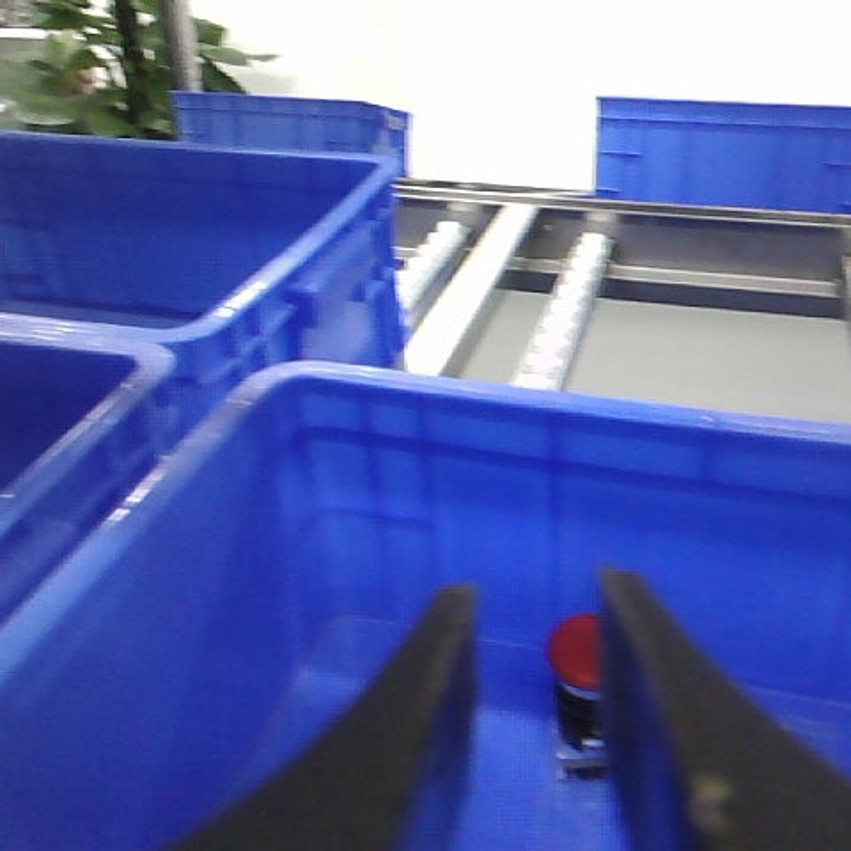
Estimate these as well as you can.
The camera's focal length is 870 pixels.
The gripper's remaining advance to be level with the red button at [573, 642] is 22.6cm.
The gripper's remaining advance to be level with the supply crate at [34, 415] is 33.9cm.
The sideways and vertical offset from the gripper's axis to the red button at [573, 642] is 1.9cm right and 16.2cm down.
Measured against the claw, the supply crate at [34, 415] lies left.
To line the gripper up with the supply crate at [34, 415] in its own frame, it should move 26.5cm left and 10.0cm down.
